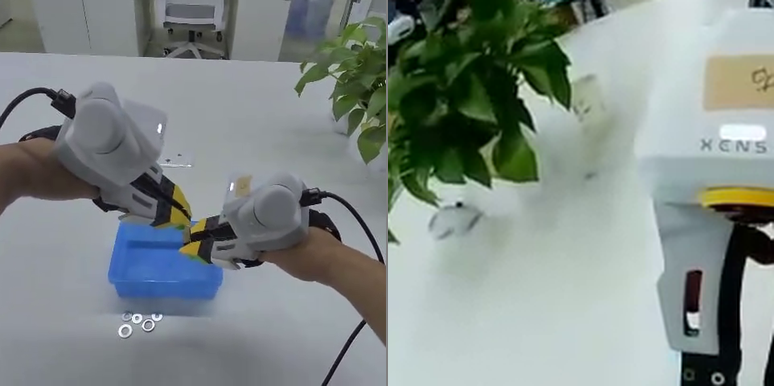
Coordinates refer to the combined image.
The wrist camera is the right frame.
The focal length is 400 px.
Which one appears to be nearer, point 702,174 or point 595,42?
point 702,174

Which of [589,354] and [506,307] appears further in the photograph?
[506,307]

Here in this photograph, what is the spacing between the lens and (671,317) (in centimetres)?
15.3

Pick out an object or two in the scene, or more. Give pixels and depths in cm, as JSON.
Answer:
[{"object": "tan label", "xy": [759, 82], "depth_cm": 8.2}]

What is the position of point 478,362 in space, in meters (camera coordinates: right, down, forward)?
(-0.136, 0.189, 0.440)

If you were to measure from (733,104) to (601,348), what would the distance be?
325 mm

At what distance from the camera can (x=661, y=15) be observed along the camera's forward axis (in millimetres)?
1215

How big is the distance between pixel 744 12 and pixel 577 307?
36.9 centimetres

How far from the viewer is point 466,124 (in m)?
0.499

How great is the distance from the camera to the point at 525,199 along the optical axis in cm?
65.4

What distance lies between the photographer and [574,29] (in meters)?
1.631

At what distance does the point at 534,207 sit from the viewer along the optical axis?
0.621 m

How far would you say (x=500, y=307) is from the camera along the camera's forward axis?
1.598ft

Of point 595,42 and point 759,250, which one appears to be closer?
point 759,250

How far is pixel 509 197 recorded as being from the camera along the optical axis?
689 millimetres

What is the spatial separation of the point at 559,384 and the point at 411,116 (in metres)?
0.359

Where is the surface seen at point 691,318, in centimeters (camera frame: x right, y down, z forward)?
(4.7, 5.5, 16.4)

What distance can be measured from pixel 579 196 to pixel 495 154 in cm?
14.0
